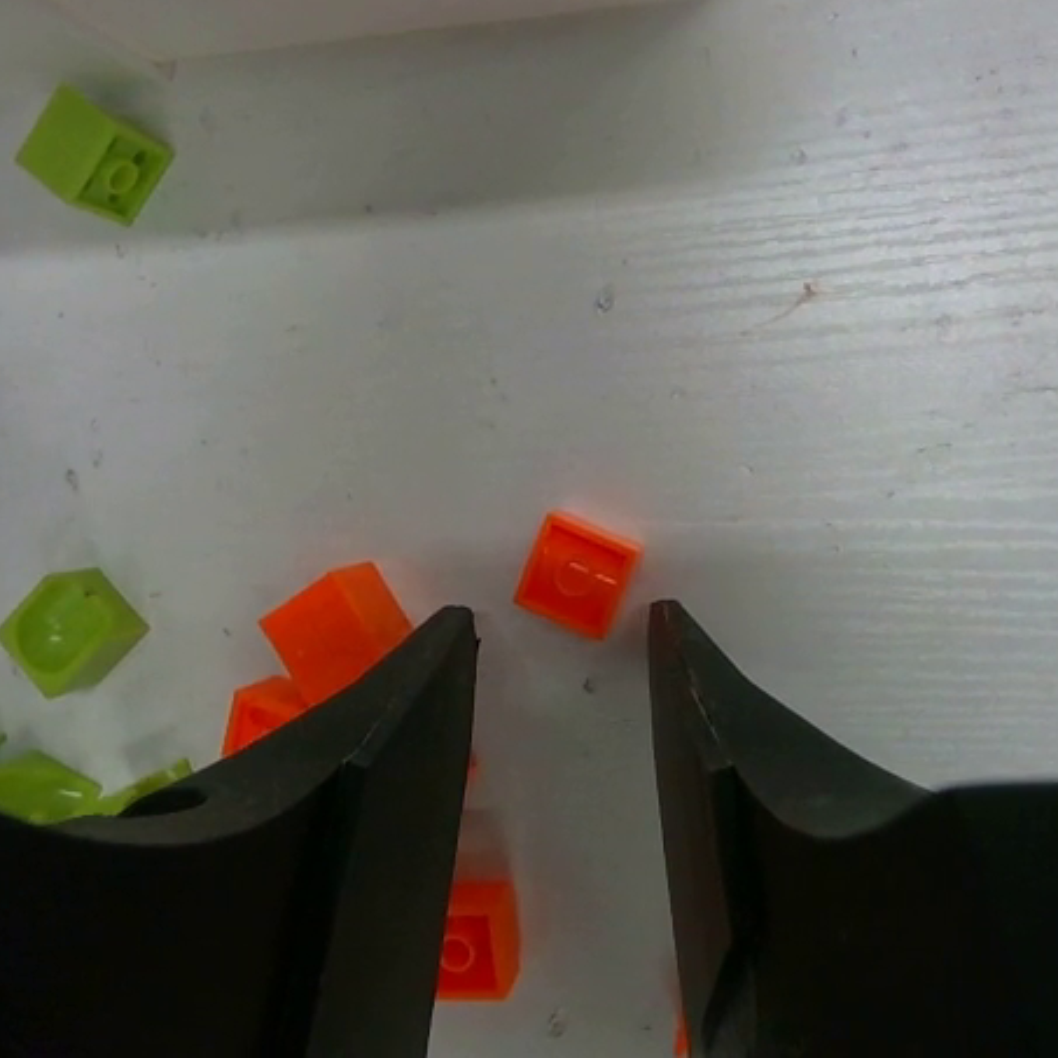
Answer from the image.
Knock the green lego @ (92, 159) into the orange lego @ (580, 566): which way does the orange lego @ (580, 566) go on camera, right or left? right
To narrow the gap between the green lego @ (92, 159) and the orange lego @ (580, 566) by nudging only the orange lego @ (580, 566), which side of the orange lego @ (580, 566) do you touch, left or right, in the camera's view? right
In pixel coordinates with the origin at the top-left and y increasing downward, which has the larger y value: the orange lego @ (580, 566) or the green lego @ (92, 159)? the orange lego
